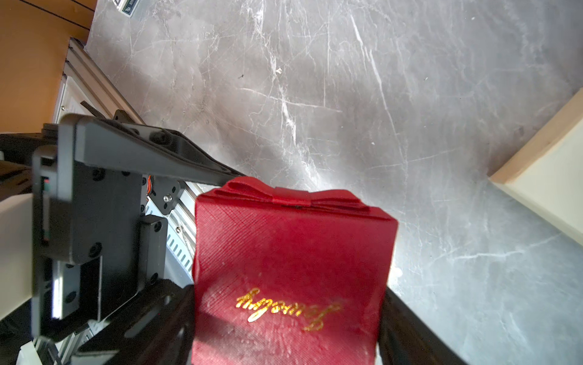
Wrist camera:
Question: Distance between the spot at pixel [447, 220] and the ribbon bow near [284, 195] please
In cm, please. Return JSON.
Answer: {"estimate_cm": 19.0}

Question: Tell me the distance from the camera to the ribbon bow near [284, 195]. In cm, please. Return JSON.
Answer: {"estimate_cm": 8.9}

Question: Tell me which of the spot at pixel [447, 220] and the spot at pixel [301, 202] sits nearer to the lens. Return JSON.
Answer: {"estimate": "spot at pixel [301, 202]"}

